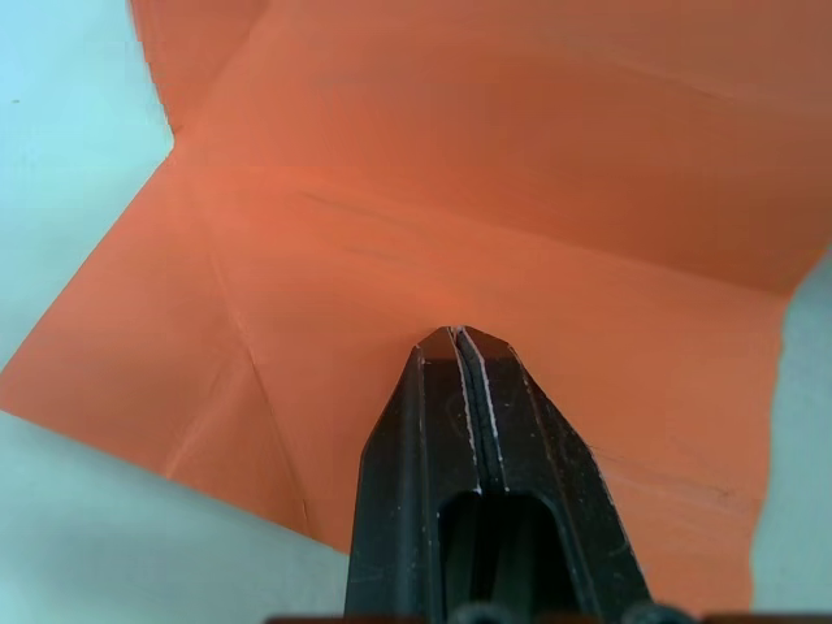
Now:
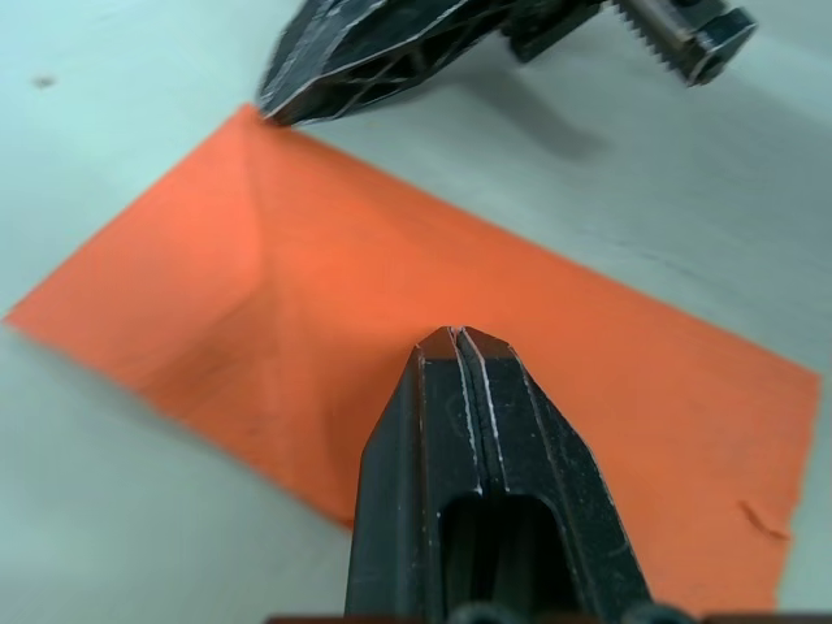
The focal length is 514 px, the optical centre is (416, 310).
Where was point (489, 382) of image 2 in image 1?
on the gripper
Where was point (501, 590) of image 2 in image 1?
on the gripper
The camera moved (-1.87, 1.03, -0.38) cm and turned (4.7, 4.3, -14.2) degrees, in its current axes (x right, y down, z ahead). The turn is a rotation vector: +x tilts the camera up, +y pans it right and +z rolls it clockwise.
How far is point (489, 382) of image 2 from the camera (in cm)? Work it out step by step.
Match in image 1: it moves with the camera, so can't triangulate
Depth by eye ≈ 7.1 cm
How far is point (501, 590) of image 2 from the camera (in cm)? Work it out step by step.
Match in image 1: it moves with the camera, so can't triangulate
Depth by eye ≈ 5.9 cm
